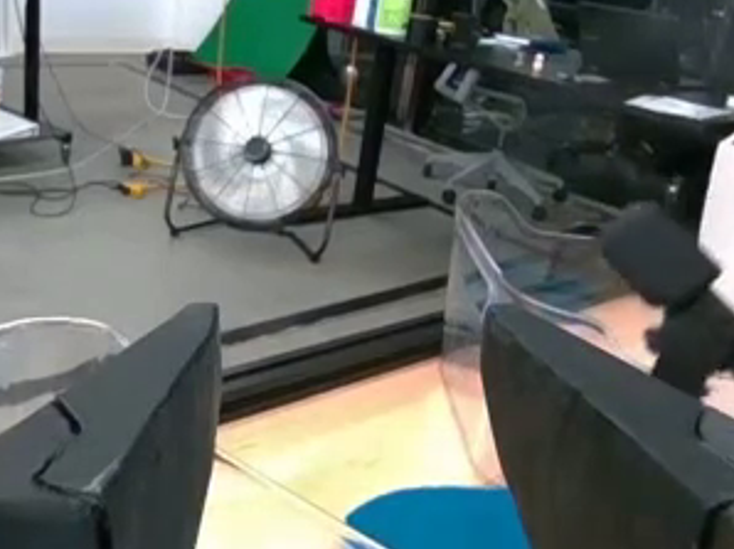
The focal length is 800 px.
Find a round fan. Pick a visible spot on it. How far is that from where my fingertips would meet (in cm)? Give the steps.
Where the fingertips would meet: at (347, 356), depth ≈ 11.0 cm
Round fan: at (257, 146), depth ≈ 240.3 cm
Ahead = object depth − fingertip depth = 240.3 − 11.0 = 229.3 cm
Right of the fingertips ≈ -5.8 cm
Down from the fingertips ≈ -23.0 cm
Total distance = √(ahead² + right² + down²) = √(229.3² + (-5.8)² + (-23.0)²) = 230.5 cm
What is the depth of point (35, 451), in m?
0.07
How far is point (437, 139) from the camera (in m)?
3.51
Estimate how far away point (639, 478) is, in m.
0.07
